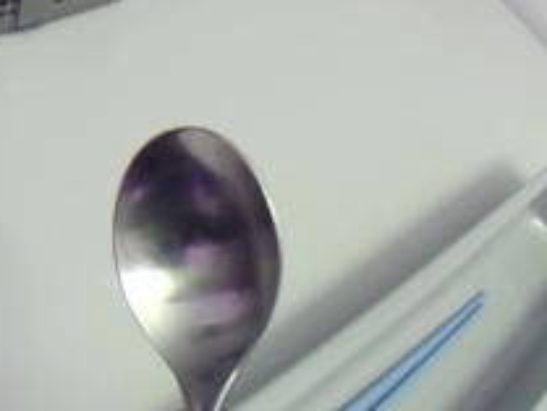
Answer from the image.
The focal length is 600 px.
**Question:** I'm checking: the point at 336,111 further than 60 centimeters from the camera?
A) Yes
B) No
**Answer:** B

